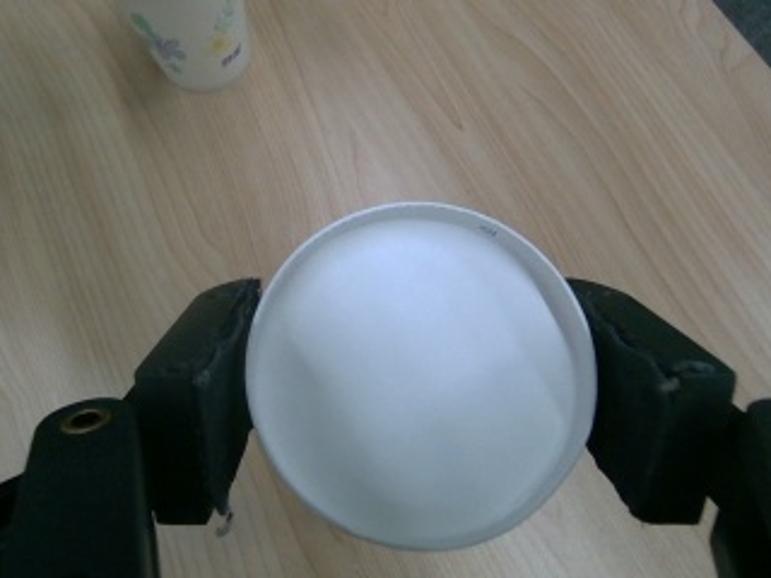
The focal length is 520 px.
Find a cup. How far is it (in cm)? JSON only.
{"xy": [193, 30], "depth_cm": 25.5}
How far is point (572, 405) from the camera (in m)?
0.080
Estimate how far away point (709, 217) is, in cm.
28.2
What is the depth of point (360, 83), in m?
0.305
